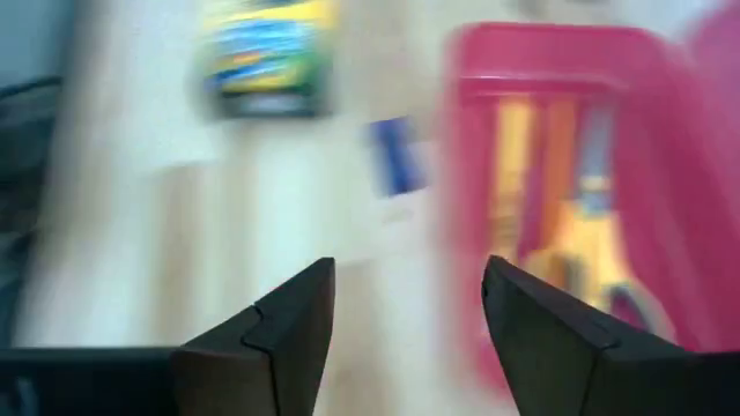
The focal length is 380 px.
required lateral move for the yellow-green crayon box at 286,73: left
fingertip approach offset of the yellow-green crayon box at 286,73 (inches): 7
